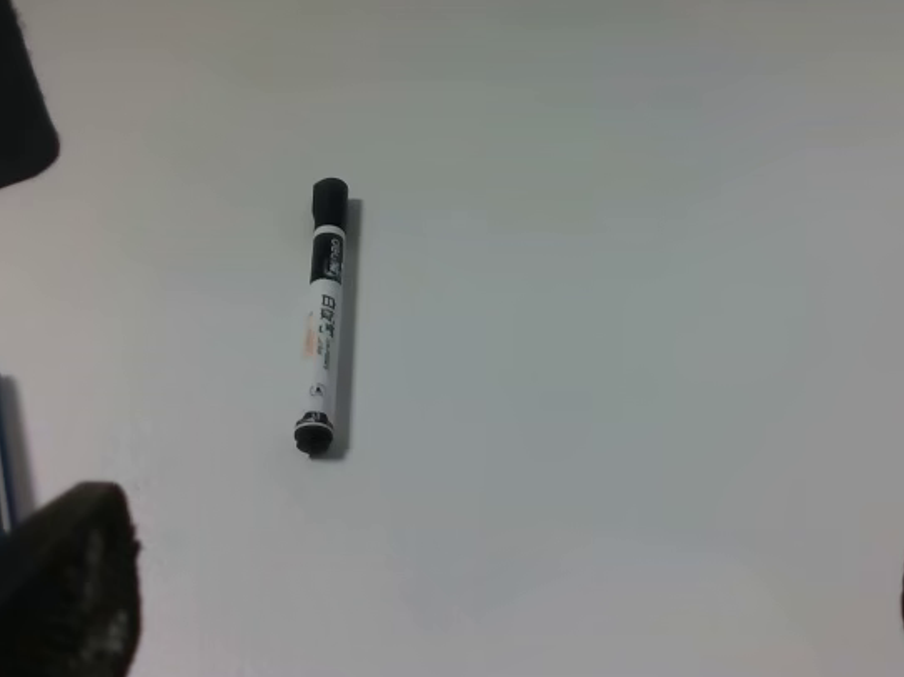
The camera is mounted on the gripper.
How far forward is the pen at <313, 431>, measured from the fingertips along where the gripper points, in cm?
24.7

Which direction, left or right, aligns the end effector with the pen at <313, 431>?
left

